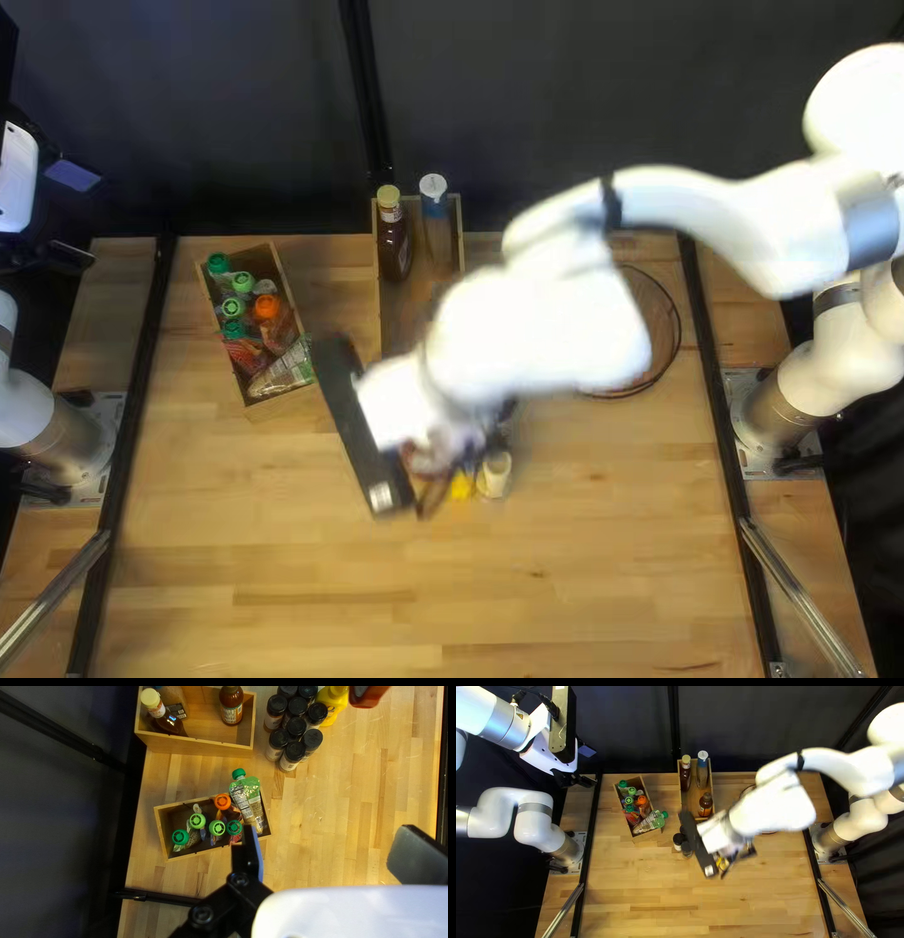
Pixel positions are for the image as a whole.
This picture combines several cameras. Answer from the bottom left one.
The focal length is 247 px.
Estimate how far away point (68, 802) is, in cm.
62.3
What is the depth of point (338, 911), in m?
0.074
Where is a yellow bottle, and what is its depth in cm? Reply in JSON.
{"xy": [333, 705], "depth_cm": 55.4}
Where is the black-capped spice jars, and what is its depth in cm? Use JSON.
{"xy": [297, 728], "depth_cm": 55.1}
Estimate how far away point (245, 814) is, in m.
0.581
